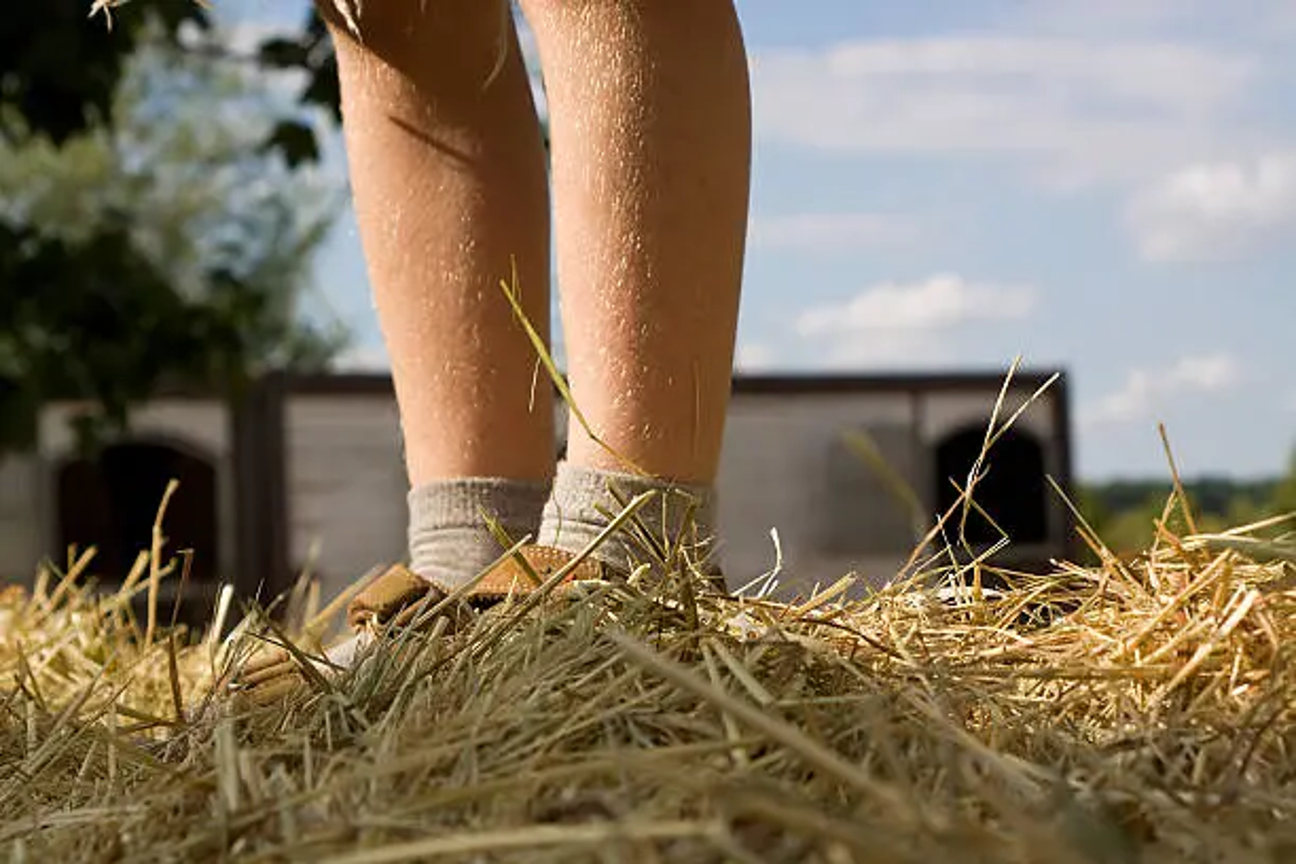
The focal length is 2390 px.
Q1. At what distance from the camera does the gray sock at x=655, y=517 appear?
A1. 95.8 centimetres

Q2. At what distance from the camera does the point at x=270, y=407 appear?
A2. 352.4 centimetres

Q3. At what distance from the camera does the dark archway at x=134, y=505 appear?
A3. 475.2 centimetres

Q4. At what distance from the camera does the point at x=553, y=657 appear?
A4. 80.2 centimetres

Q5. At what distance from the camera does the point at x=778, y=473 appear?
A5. 374.6 centimetres

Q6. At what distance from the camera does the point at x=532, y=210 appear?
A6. 109.9 centimetres

